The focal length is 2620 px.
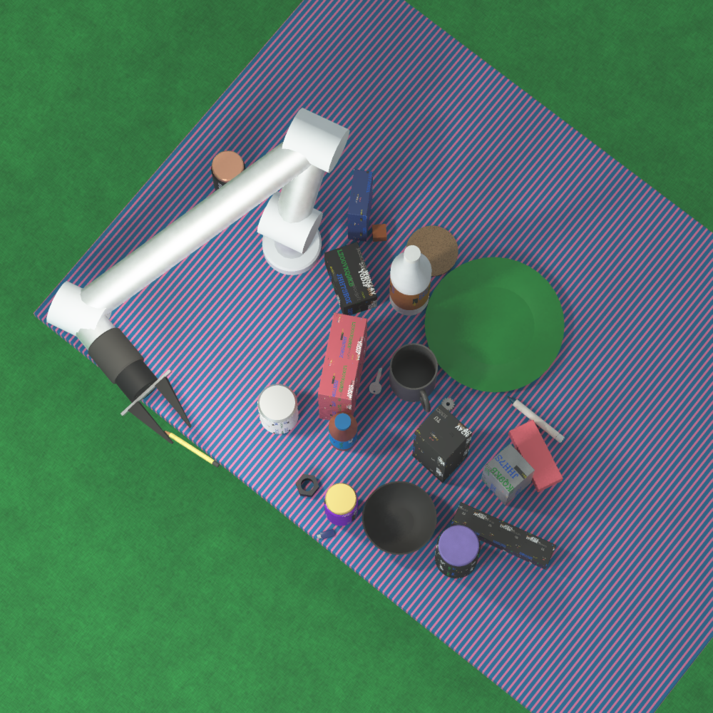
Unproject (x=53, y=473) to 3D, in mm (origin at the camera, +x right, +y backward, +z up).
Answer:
(-679, -5873, -263)

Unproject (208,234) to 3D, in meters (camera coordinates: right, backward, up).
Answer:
(-0.270, -4.789, 0.222)

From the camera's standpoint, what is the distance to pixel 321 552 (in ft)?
19.13

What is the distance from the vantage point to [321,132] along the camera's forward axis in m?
4.70

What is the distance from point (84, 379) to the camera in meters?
5.92

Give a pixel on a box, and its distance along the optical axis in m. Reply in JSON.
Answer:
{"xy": [360, 204], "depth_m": 4.892}

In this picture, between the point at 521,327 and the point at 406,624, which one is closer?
the point at 521,327

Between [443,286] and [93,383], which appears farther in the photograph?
[93,383]

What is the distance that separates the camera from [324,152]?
4700 mm

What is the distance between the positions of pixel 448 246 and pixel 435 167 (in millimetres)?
163

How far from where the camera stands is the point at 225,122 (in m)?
5.11

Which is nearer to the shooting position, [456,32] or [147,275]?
[147,275]

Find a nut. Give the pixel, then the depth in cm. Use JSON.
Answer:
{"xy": [310, 478], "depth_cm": 492.1}

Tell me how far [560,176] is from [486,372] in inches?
16.54

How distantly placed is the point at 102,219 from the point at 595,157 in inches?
55.02

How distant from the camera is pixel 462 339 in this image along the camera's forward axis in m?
5.00

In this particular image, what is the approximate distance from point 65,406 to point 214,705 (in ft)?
2.48

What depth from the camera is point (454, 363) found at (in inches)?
196.17

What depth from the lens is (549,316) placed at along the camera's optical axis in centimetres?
500.5
